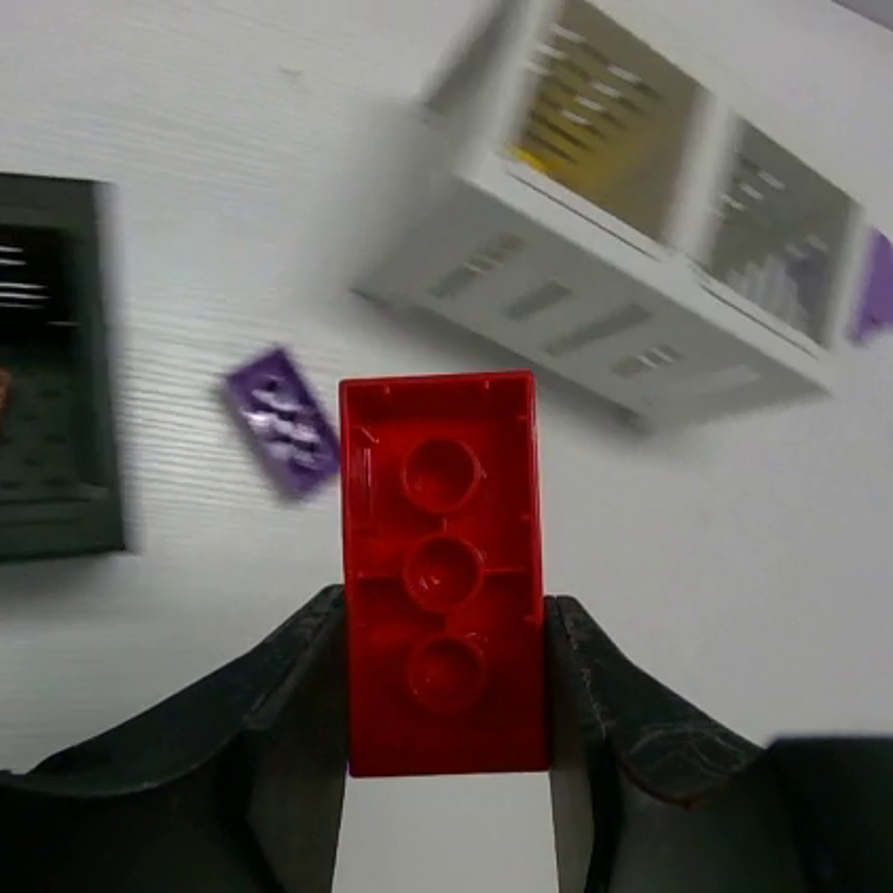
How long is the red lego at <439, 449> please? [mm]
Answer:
about 66 millimetres
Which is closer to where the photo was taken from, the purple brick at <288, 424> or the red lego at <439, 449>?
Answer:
the red lego
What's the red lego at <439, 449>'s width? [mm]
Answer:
about 32 millimetres
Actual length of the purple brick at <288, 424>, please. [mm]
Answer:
about 61 millimetres
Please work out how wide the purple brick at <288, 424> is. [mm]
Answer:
about 35 millimetres
